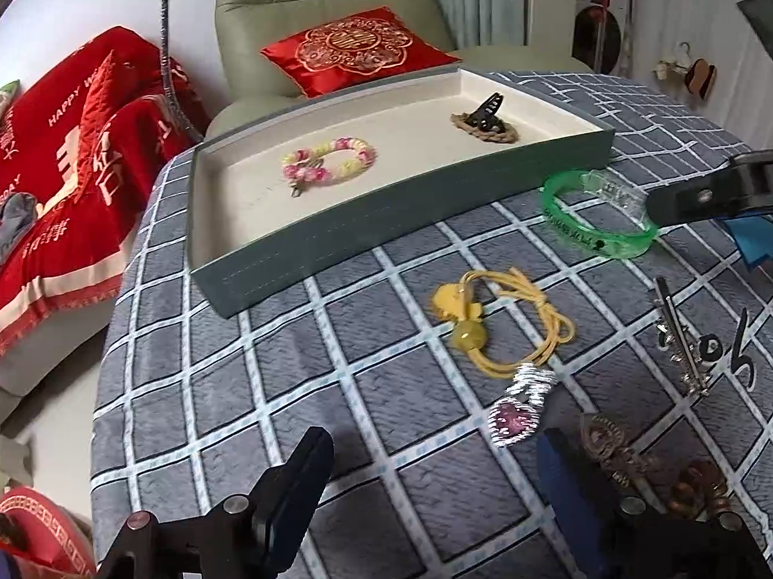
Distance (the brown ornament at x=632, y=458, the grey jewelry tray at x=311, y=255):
0.170m.
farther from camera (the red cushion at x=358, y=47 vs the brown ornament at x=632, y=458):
The red cushion.
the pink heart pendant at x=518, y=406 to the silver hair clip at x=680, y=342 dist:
0.089m.
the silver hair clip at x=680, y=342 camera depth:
0.142m.
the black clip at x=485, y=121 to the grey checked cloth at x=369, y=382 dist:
0.230m.
